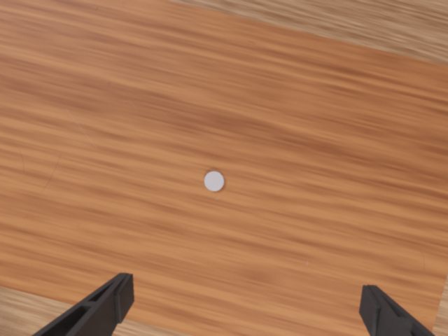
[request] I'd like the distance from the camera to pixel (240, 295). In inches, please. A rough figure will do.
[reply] approximately 11 in
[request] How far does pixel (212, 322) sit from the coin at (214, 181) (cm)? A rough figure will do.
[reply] approximately 13 cm
